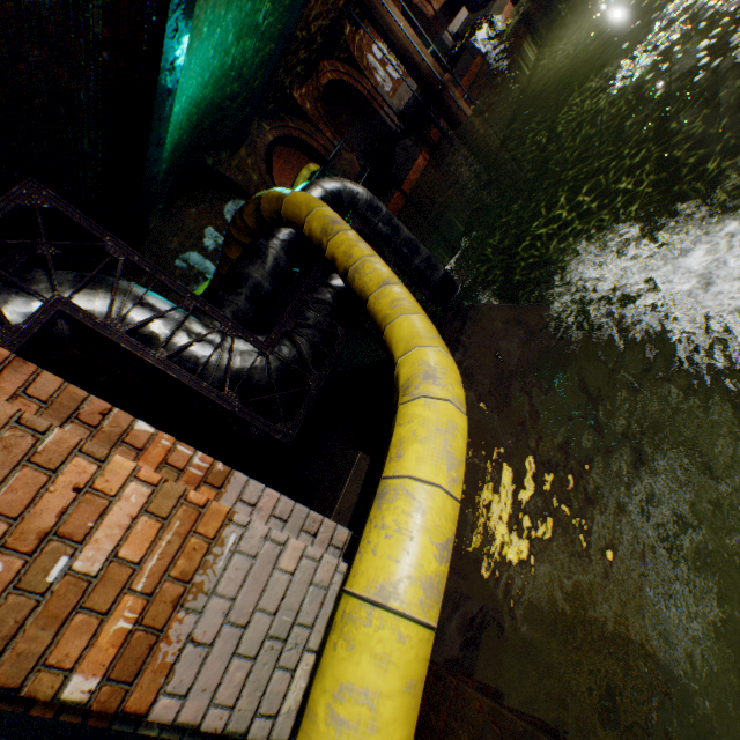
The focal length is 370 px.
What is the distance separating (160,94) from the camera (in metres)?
5.38

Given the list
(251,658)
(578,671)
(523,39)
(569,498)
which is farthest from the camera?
(523,39)

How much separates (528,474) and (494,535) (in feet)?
1.41

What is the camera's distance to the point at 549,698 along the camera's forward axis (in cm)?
163

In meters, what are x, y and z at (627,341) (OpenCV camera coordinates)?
(1.66, -0.18, 2.39)

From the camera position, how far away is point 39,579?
3.64 ft

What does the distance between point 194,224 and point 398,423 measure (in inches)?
501

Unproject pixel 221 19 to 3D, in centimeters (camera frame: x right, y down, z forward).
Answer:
(-264, -623, 657)

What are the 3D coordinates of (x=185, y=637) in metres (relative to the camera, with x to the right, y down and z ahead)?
(-0.64, 0.93, 1.29)

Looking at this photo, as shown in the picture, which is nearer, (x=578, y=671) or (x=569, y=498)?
(x=578, y=671)

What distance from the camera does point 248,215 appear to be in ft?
15.3

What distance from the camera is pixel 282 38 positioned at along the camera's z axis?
8.67 meters

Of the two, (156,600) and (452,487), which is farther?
(452,487)

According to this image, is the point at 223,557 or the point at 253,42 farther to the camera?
the point at 253,42

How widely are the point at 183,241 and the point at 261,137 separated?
554cm

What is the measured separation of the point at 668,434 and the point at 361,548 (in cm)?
185

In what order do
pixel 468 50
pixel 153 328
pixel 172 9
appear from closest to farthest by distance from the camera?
1. pixel 153 328
2. pixel 172 9
3. pixel 468 50

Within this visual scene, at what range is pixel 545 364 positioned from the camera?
272 cm

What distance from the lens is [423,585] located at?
1.44m

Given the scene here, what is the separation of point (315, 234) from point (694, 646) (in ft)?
12.7

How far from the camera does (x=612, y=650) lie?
5.19 feet

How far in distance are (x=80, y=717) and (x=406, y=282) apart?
45.2 feet

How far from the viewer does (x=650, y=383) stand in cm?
218
